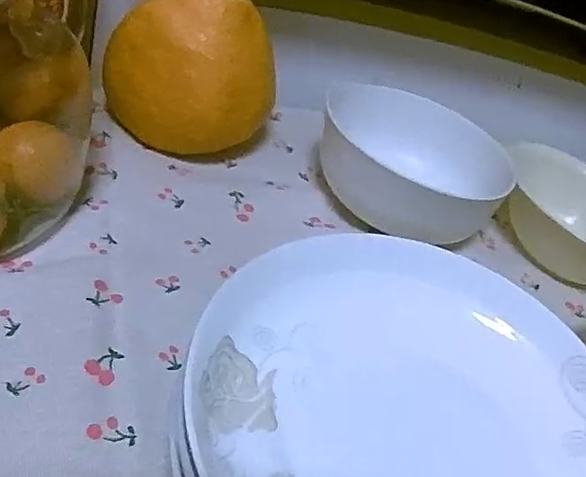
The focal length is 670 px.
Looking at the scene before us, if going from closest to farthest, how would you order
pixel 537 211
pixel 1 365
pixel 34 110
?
pixel 1 365 → pixel 34 110 → pixel 537 211

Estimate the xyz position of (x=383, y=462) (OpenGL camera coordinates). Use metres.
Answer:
(0.031, -0.073, -0.210)

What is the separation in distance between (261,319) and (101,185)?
12.0 centimetres

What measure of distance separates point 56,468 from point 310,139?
0.825ft

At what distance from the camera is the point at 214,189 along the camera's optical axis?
0.314 metres

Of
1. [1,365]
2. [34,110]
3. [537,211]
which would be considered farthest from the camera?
[537,211]

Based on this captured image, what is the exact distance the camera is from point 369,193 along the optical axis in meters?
0.305

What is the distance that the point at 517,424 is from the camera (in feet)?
0.749

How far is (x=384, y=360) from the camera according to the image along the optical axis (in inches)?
9.39

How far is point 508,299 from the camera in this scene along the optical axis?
0.801 feet

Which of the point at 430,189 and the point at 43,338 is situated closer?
the point at 43,338

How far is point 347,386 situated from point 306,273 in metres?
0.042

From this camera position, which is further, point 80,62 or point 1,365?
point 80,62

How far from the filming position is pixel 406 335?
0.244 meters

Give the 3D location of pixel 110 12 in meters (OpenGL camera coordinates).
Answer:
(-0.102, 0.136, -0.363)

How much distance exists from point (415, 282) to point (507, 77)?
10.47 inches

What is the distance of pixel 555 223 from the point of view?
0.321 m

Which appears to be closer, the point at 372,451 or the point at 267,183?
the point at 372,451

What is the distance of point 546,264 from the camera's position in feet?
1.132

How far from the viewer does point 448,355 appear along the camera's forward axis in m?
0.245

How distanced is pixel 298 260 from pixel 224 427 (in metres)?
0.069

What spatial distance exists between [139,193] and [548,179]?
0.244 metres

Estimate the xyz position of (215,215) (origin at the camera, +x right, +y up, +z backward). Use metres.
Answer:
(-0.035, 0.011, -0.299)
